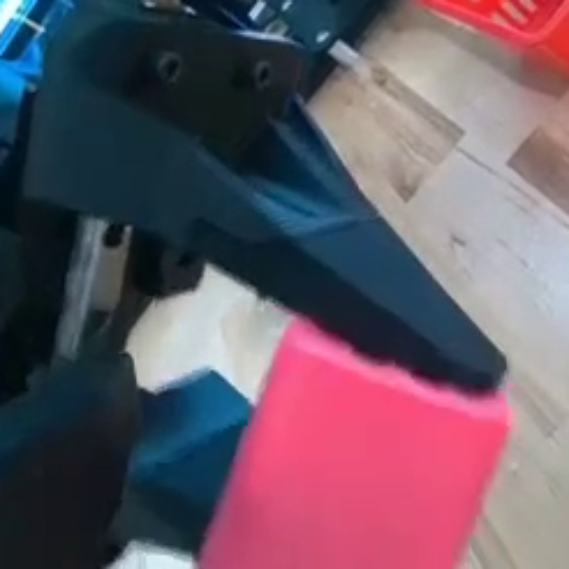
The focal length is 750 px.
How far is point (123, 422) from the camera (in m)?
0.100
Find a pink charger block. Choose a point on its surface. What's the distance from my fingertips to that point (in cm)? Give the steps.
Where the fingertips would meet: pixel (430, 378), depth ≈ 10.9 cm
Pink charger block: pixel (373, 447), depth ≈ 9.6 cm
Ahead = object depth - fingertip depth = 9.6 - 10.9 = -1.3 cm
Right of the fingertips ≈ -0.9 cm
Down from the fingertips ≈ 0.7 cm
Straight-line distance = sqrt(ahead^2 + right^2 + down^2) = sqrt((-1.3)^2 + (-0.9)^2 + 0.7^2) = 1.7 cm
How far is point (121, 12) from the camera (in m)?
0.119
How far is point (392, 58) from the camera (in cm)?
45.3
